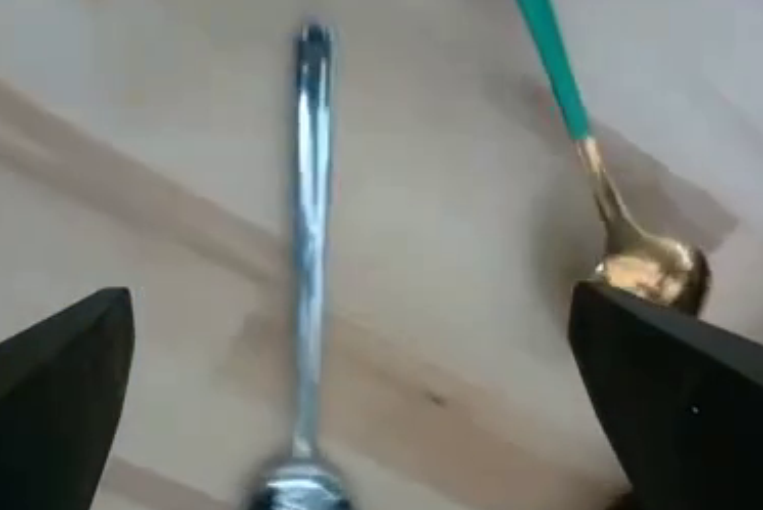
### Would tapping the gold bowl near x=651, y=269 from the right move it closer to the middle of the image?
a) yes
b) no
a)

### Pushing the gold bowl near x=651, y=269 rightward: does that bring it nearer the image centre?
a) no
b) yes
a)

